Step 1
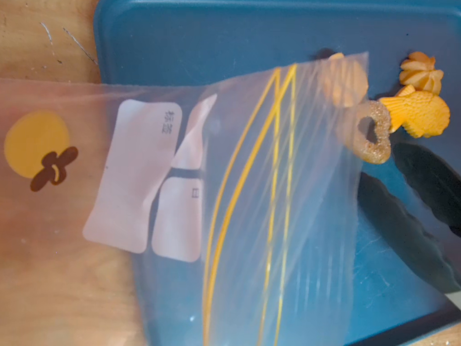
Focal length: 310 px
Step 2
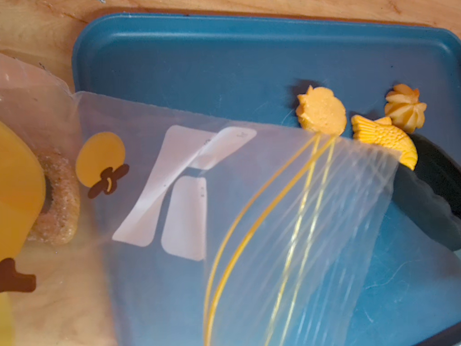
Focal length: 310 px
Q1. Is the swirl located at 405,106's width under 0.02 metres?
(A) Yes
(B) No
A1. (B)

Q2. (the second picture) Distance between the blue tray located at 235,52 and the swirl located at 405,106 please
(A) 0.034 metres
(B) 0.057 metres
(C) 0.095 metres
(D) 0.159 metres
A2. (D)

